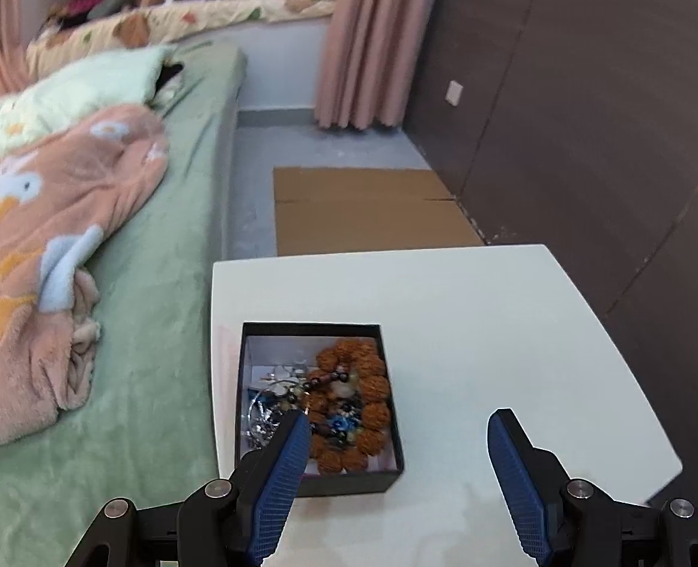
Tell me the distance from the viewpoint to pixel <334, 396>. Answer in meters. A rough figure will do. 0.26 m.
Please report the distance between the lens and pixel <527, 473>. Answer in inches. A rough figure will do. 3 in.
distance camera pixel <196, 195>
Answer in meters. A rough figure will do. 0.49 m.
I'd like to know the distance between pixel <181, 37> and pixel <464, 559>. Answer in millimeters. 1835 mm.
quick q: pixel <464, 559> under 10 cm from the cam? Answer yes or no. No.
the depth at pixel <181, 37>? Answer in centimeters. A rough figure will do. 123 cm.
